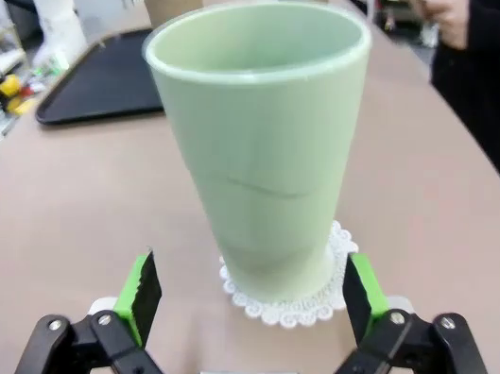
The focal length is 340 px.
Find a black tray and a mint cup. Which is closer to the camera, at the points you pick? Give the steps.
Black tray: pixel (108, 83), depth ≈ 48.3 cm
Mint cup: pixel (259, 78), depth ≈ 9.3 cm
Depths: 9.3 < 48.3
Closer: mint cup
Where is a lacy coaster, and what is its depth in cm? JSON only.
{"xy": [310, 310], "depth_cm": 20.0}
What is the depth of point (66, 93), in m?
0.479
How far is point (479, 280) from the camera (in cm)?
19.3
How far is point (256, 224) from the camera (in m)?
0.146
